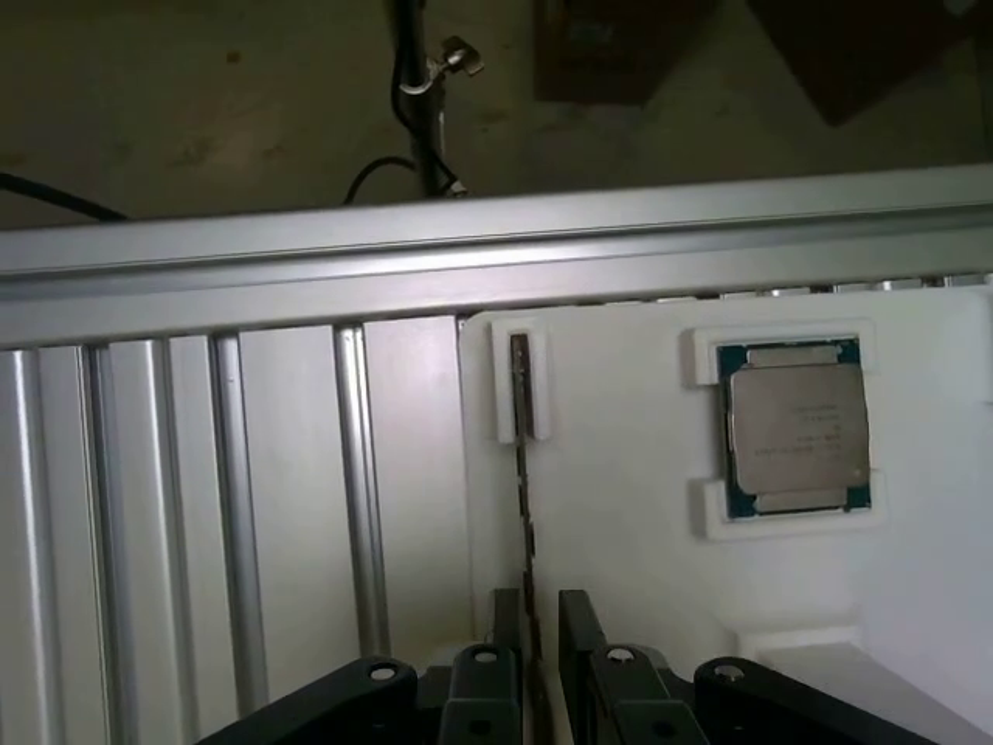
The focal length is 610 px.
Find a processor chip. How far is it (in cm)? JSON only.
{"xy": [795, 396], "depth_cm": 18.4}
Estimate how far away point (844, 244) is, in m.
0.208
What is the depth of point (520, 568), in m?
0.193
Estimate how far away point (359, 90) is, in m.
1.063
